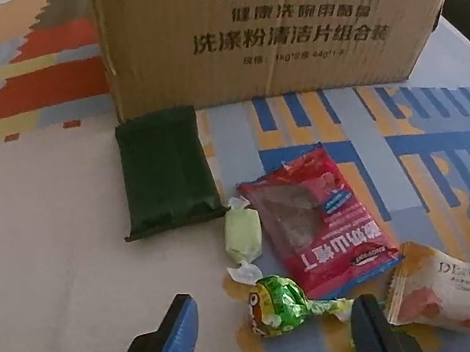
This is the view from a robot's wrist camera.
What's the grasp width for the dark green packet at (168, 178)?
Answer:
46 millimeters or so.
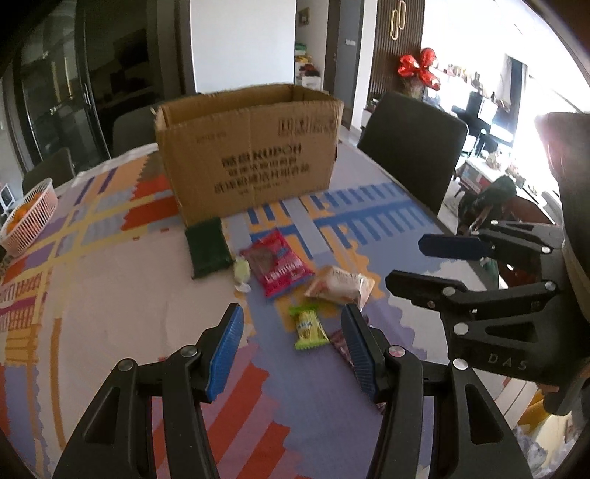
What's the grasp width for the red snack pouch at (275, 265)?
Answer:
49 millimeters or so.
